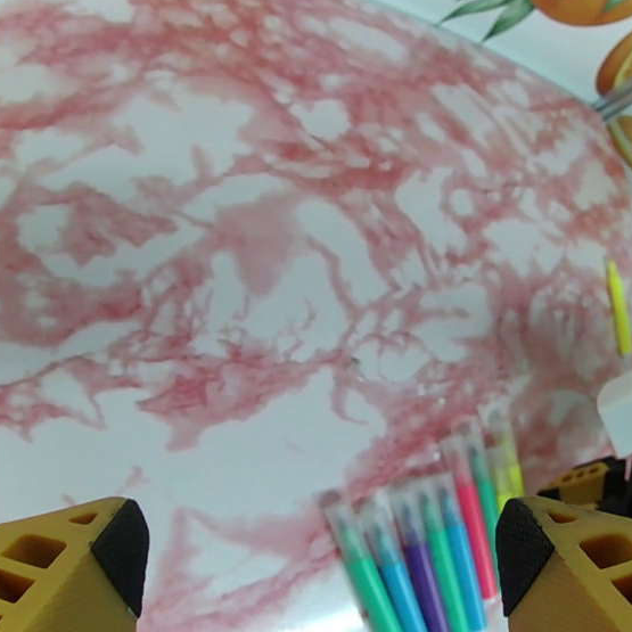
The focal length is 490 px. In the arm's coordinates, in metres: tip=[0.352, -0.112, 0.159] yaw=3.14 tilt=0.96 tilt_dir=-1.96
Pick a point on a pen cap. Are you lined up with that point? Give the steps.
Pen cap: pixel (343, 522)
Going straight down, the gripper lands at: (179, 492)
Error right in the picture ≈ 0.092 m
Error up in the picture ≈ -0.016 m
Picture right, in the arm's axes = (cos(yaw), sin(yaw)) = (cos(3.14), sin(3.14)) = (-1.000, 0.002)
Picture up, in the arm's axes = (-sin(yaw), cos(yaw)) = (-0.002, -1.000)
Move = error right · picture right + error up · picture up = 0.092 · (-1.000, 0.002) + (-0.016) · (-0.002, -1.000) = (-0.092, 0.016) m
New position = tip + move = (0.352, -0.112) + (-0.092, 0.016) = (0.260, -0.096) m
Distance to move = √((-0.092)² + 0.016²) = 0.093 m
Lined up (within 0.02 m)? 0.093 ≥ 0.02, so no
